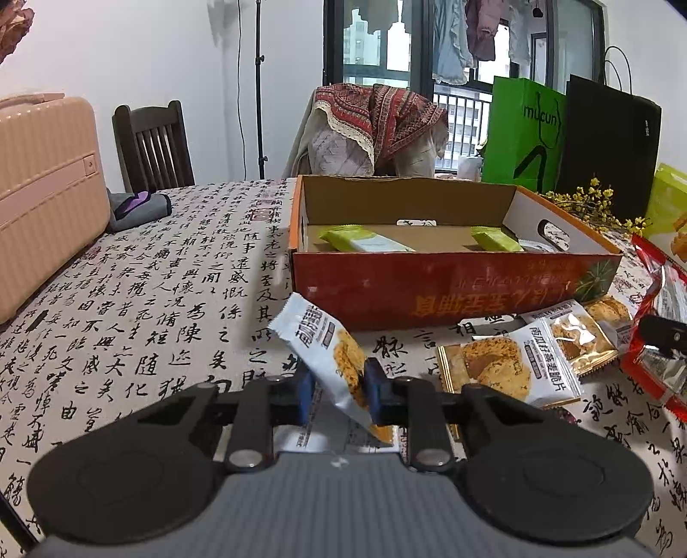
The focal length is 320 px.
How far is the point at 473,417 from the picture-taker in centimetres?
7.9

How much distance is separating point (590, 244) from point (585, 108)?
0.471 meters

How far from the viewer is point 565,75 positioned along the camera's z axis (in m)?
1.736

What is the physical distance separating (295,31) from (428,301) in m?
1.843

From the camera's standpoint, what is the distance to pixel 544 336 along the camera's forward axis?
17.8 cm

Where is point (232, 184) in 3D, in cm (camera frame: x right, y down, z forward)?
(-22.8, -21.3, 62.6)

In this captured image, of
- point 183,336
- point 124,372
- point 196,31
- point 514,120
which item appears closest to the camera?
point 124,372

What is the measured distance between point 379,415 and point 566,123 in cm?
76.3

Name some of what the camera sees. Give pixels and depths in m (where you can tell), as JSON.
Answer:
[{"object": "white cracker packet", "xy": [320, 344], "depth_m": 0.136}, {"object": "pink suitcase", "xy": [43, 198]}, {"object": "open red cardboard box", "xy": [451, 292], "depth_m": 0.230}, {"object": "draped chair", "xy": [378, 129], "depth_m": 1.045}]

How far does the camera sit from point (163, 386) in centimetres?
19.0

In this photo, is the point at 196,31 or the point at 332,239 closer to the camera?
the point at 332,239

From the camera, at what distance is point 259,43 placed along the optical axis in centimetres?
125.8

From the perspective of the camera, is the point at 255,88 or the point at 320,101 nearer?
the point at 320,101

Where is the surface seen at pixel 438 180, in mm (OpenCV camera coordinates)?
(132, -144, 405)

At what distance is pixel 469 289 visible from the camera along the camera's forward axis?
0.231m

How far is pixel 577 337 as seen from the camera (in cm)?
20.3

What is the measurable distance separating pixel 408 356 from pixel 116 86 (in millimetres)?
921

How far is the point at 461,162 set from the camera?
10.940 ft
